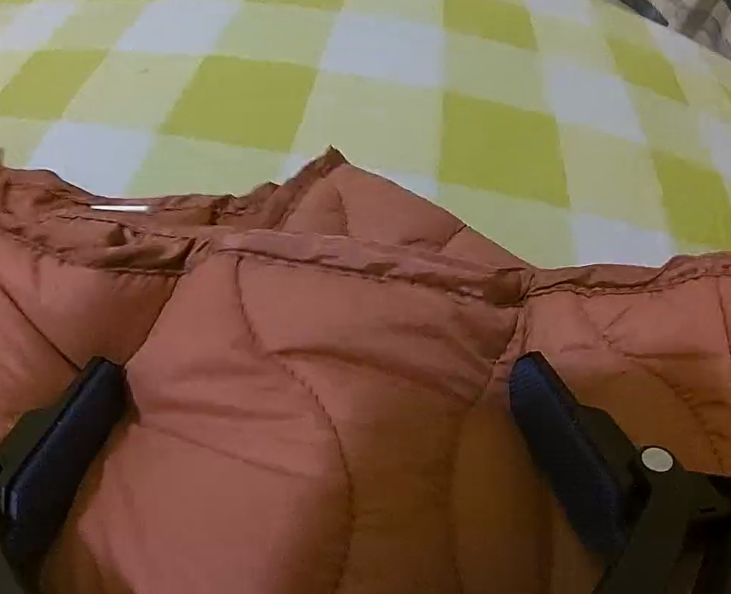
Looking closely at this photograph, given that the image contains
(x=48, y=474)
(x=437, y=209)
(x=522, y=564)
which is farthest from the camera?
(x=437, y=209)

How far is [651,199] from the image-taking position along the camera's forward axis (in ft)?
0.60

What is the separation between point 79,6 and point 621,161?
1.080ft

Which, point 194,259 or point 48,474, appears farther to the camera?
point 194,259

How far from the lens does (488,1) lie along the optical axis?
0.24 metres

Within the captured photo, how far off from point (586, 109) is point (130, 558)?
25.5 cm

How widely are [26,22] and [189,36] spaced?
0.14 meters

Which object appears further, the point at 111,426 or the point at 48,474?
the point at 111,426

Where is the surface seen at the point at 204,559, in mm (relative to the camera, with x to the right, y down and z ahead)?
(-31, 55, 80)

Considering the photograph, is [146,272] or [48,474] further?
[146,272]

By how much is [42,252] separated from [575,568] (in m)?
0.17

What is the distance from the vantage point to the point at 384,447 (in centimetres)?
10.0

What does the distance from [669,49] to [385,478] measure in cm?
35.1

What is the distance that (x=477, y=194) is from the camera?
6.70 inches

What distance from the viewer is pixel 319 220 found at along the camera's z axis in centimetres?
13.1

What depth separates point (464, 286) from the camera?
0.410 feet

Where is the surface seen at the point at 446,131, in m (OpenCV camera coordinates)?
(0.035, -0.068, 0.183)

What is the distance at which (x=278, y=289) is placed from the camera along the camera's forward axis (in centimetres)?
11.5

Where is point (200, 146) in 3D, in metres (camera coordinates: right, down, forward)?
(-0.065, -0.059, 0.168)

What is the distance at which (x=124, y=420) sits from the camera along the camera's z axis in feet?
0.33

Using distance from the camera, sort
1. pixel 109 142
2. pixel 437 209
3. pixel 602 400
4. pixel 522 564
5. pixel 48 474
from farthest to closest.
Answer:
pixel 109 142, pixel 437 209, pixel 602 400, pixel 522 564, pixel 48 474

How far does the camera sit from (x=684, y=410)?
0.374ft

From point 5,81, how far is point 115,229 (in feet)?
0.55
